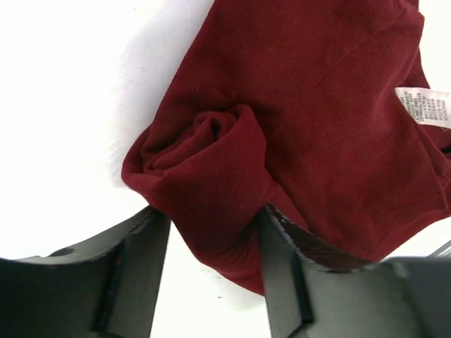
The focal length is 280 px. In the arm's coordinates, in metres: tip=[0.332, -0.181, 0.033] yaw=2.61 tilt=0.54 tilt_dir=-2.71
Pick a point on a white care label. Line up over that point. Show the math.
White care label: pixel (428, 105)
Spot straight below the gripper: (213, 203)
Offset right in the image ≈ 0.129 m
Offset up in the image ≈ 0.047 m
Image right, in the arm's axes = (cos(yaw), sin(yaw)) = (cos(2.61), sin(2.61)) = (-0.862, 0.507)
Image up, in the arm's axes = (-sin(yaw), cos(yaw)) = (-0.507, -0.862)
Move = offset right × image right + offset up × image up = 0.129 × (-0.862, 0.507) + 0.047 × (-0.507, -0.862) = (-0.135, 0.025) m
New position = tip + move = (0.332, -0.181) + (-0.135, 0.025) = (0.197, -0.156) m
Length of the move = √((-0.135)² + 0.025²) = 0.137 m
Lined up already (within 0.02 m)? 0.137 ≥ 0.02, so no
